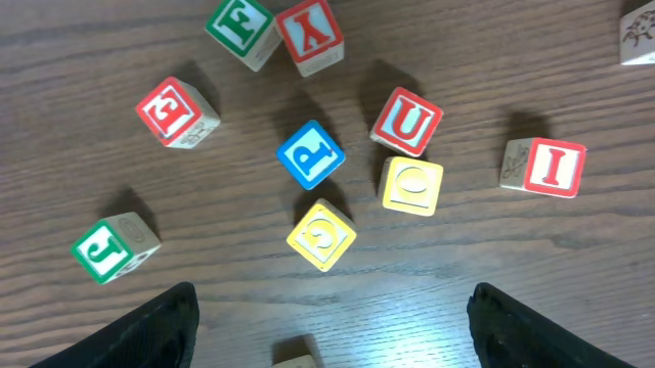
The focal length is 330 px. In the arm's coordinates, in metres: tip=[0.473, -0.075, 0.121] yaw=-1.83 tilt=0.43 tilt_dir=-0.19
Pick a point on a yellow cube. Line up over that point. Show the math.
Yellow cube: at (321, 236)
Where the gripper would land: (332, 237)
Offset right in the picture ≈ -0.006 m
Offset up in the picture ≈ 0.000 m
Picture right, in the arm's axes = (cos(yaw), sin(yaw)) = (cos(-1.83), sin(-1.83)) = (-0.256, -0.967)
Picture up, in the arm's axes = (-sin(yaw), cos(yaw)) = (0.967, -0.256)
Move = offset right × picture right + offset up × picture up = -0.006 × (-0.256, -0.967) + 0.000 × (0.967, -0.256) = (0.002, 0.006) m
New position = tip + move = (0.473, -0.075) + (0.002, 0.006) = (0.475, -0.069) m
Length of the move = √(0.002² + 0.006²) = 0.006 m
Already lined up (within 0.02 m)? 0.006 < 0.02, so yes
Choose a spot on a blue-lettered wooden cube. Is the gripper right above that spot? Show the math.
Blue-lettered wooden cube: at (310, 154)
Where the gripper would land: (332, 237)
Offset right in the picture ≈ -0.014 m
Offset up in the picture ≈ 0.047 m
Picture right, in the arm's axes = (cos(yaw), sin(yaw)) = (cos(-1.83), sin(-1.83)) = (-0.256, -0.967)
Picture up, in the arm's axes = (-sin(yaw), cos(yaw)) = (0.967, -0.256)
Move = offset right × picture right + offset up × picture up = -0.014 × (-0.256, -0.967) + 0.047 × (0.967, -0.256) = (0.049, 0.002) m
New position = tip + move = (0.473, -0.075) + (0.049, 0.002) = (0.522, -0.073) m
Length of the move = √(0.049² + 0.002²) = 0.049 m
Lined up (within 0.02 m)? 0.049 ≥ 0.02, so no
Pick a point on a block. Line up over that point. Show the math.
Block: at (119, 243)
Where the gripper would land: (332, 237)
Offset right in the picture ≈ -0.127 m
Offset up in the picture ≈ -0.007 m
Picture right, in the arm's axes = (cos(yaw), sin(yaw)) = (cos(-1.83), sin(-1.83)) = (-0.256, -0.967)
Picture up, in the arm's axes = (-sin(yaw), cos(yaw)) = (0.967, -0.256)
Move = offset right × picture right + offset up × picture up = -0.127 × (-0.256, -0.967) + (-0.007) × (0.967, -0.256) = (0.026, 0.125) m
New position = tip + move = (0.473, -0.075) + (0.026, 0.125) = (0.499, 0.050) m
Length of the move = √(0.026² + 0.125²) = 0.128 m
Already lined up (within 0.02 m)? 0.128 ≥ 0.02, so no
